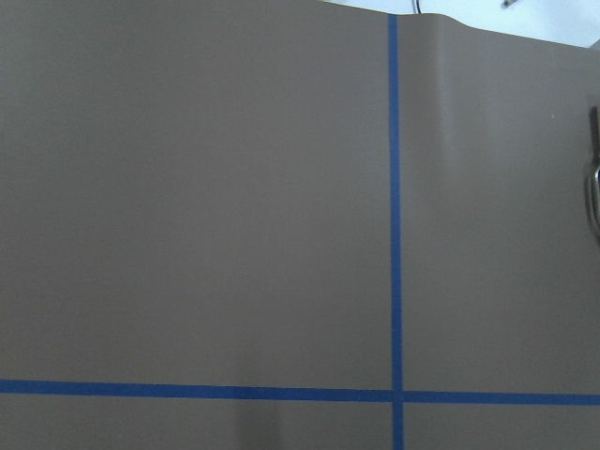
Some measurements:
**I want the one farther from the camera, the spot at (17, 264) or the spot at (485, 338).**
spot at (485, 338)

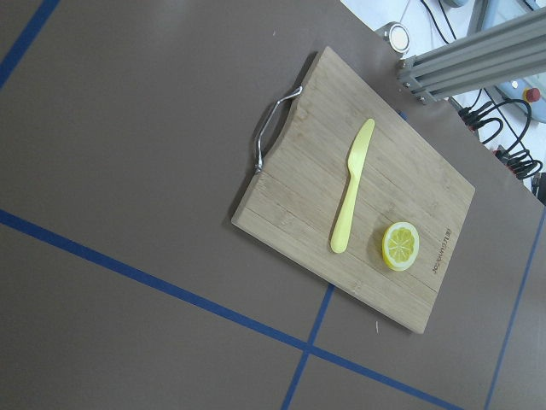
**I want the one farther from the camera, the spot at (195, 339) or the spot at (311, 380).**
spot at (311, 380)

